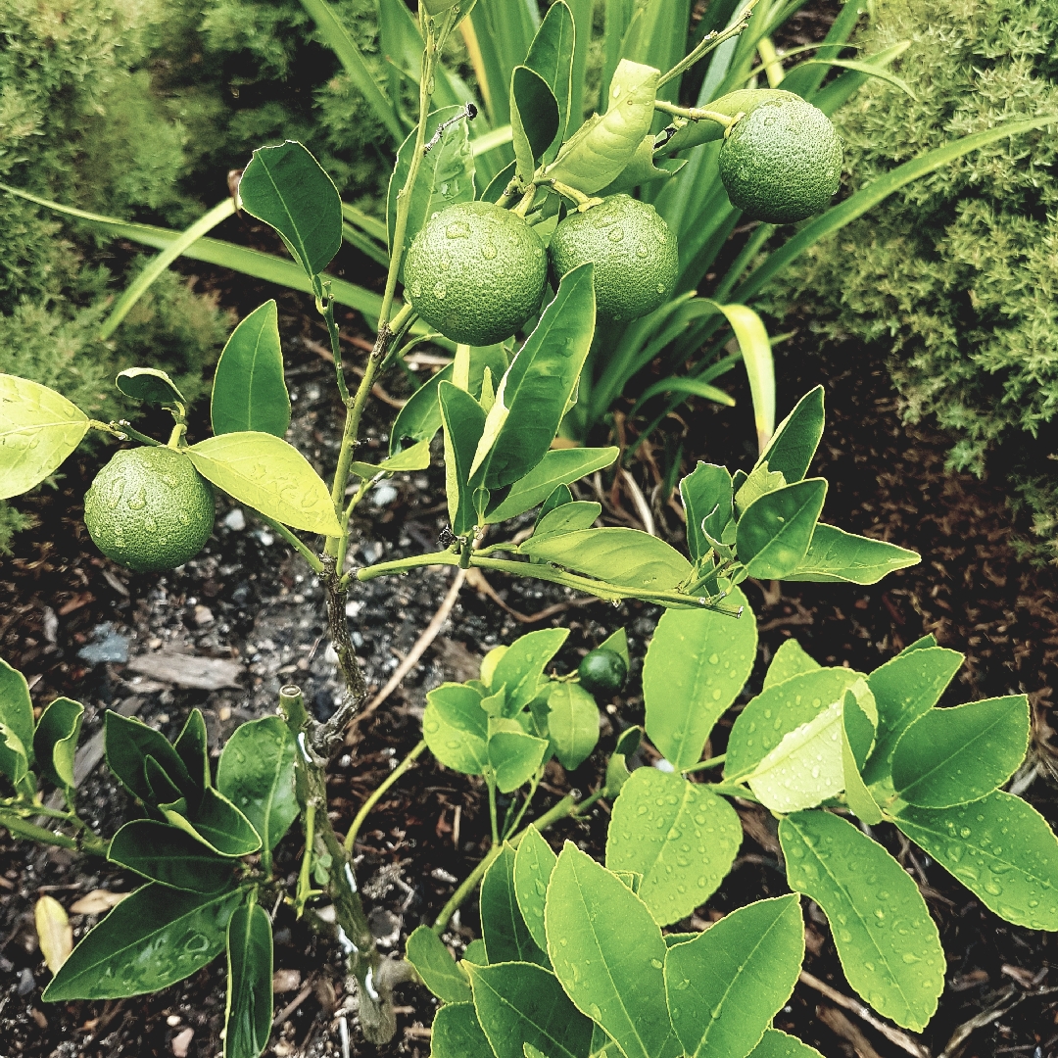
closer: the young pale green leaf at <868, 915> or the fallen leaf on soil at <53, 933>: the young pale green leaf
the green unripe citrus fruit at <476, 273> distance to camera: 30.7 centimeters
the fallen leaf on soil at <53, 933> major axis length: 3.7 centimeters
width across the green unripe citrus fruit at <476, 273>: 4.2 centimeters
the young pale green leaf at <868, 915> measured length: 8.9 centimeters
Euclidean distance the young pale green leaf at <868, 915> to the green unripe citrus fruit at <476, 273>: 27.2 centimeters
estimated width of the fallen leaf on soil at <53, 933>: 1.7 centimeters
